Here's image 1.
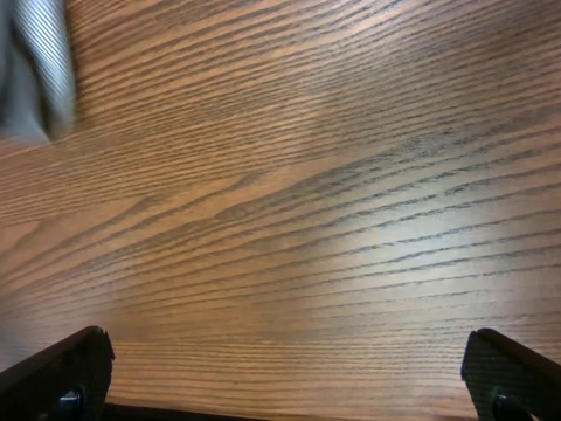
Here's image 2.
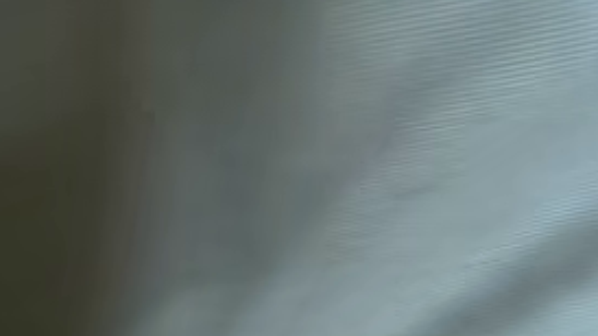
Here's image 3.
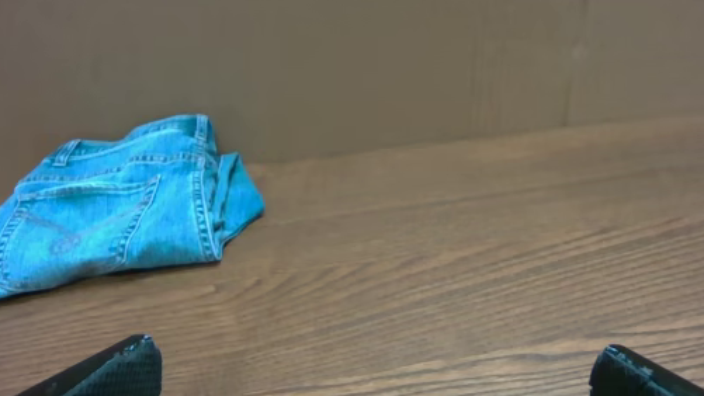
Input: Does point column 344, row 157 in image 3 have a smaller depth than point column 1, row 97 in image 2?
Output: No.
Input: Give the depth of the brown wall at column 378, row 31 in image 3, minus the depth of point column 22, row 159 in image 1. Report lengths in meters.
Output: 0.294 metres.
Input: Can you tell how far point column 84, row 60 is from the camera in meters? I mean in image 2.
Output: Around 0.090 metres.
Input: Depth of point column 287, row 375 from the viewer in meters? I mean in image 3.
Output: Around 0.308 metres.
